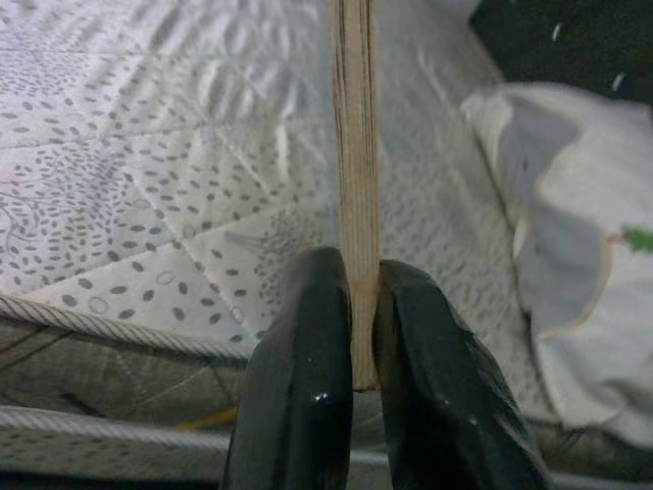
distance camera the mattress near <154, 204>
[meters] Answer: 0.289 meters.
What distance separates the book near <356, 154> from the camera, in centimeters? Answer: 9.4 centimeters.
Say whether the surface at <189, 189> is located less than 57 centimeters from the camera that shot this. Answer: Yes.
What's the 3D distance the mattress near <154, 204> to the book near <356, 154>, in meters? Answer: 0.234 meters.
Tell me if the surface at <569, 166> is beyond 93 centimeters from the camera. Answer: No.
